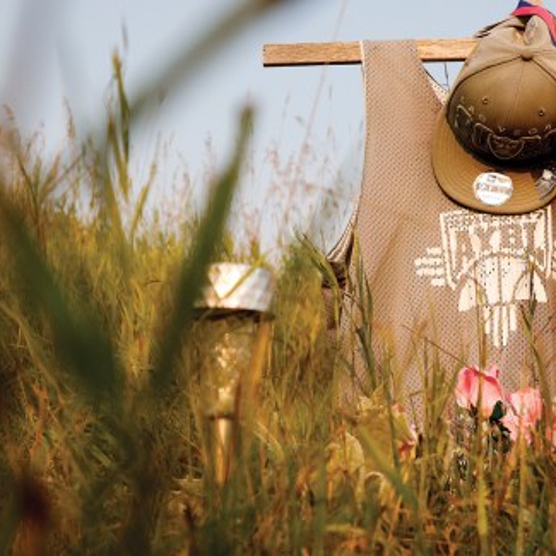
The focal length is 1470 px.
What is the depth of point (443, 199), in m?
2.205
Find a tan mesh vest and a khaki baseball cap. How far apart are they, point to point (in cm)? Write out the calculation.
Tan mesh vest: at (495, 266), depth ≈ 215.5 cm
Khaki baseball cap: at (505, 122), depth ≈ 207.5 cm
Gap across the image ≈ 20.2 cm
Depth gap = 215.5 - 207.5 = 8.0 cm
Distance = √(gap across the image² + depth gap²) = √(20.2² + 8.0²) = 21.7 cm
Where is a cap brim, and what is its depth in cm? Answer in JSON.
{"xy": [471, 168], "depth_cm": 219.5}
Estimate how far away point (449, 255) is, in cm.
217.2
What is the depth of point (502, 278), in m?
2.148
